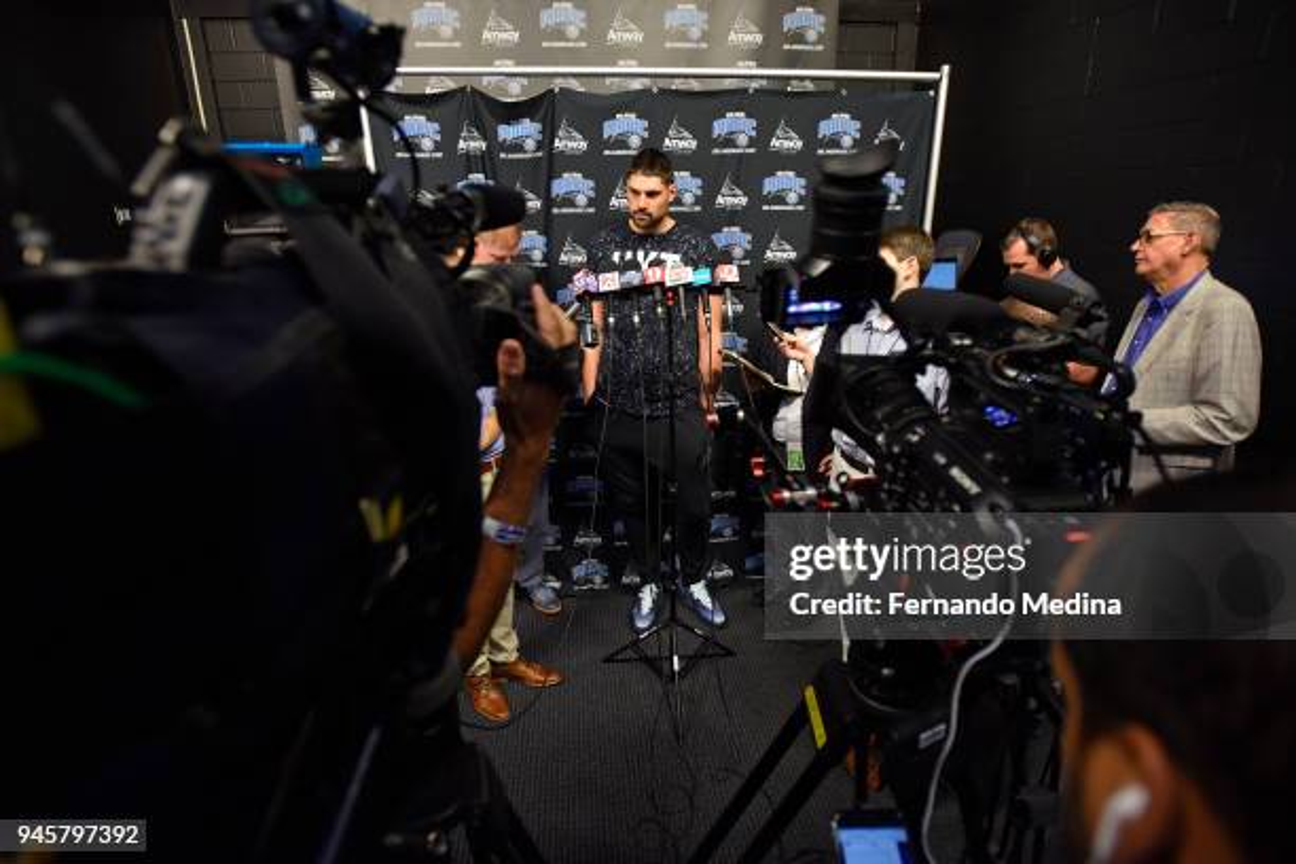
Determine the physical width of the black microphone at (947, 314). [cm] Something like 8.0 cm.
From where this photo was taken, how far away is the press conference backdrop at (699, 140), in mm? I'd say 3913 mm.
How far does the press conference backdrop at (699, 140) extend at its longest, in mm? around 2609 mm
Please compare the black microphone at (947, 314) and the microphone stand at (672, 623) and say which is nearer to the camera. Closer: the black microphone
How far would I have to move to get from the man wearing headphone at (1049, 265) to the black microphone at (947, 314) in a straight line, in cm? approx 243.7 cm
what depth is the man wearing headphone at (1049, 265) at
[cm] About 361.0 cm from the camera.
